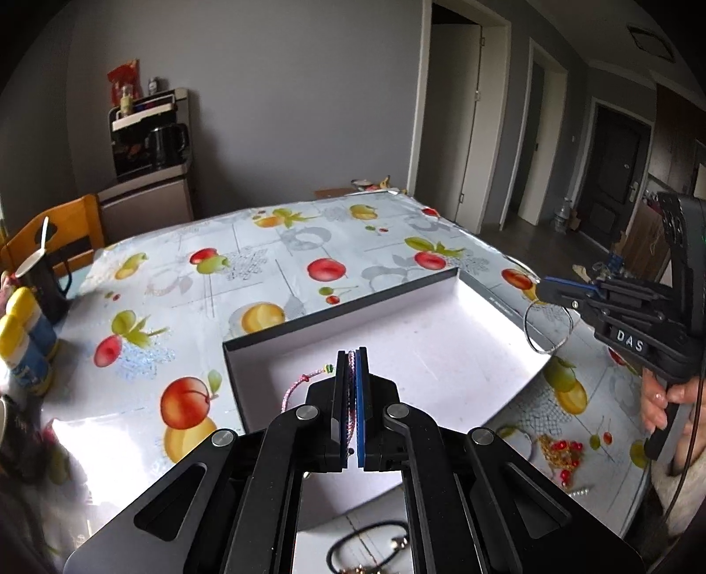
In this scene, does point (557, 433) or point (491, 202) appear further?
point (491, 202)

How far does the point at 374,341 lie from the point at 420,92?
5.420ft

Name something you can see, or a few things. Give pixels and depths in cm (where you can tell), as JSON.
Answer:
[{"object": "pink braided cord bracelet", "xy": [304, 379]}, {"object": "shallow box", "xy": [441, 353], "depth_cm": 27.0}, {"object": "thin silver wire bangle", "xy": [547, 329]}]

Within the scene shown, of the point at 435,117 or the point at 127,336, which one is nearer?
the point at 127,336

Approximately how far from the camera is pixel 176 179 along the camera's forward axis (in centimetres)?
78.5

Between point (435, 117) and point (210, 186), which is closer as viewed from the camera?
point (210, 186)

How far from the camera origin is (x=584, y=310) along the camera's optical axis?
0.138 meters

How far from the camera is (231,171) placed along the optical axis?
1149mm

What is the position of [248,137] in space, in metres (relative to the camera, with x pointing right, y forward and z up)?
(-0.506, 1.088, 0.745)

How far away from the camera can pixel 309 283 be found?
0.358m

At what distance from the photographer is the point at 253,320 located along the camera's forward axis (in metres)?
0.299

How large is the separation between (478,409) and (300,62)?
1.467 metres

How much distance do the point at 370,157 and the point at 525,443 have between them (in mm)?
1559

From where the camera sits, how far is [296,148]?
123.1 centimetres

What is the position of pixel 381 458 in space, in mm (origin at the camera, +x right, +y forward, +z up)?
(8, 66, -47)

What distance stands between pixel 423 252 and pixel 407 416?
39.2 cm

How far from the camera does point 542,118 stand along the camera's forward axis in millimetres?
2052

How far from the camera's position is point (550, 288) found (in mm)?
170
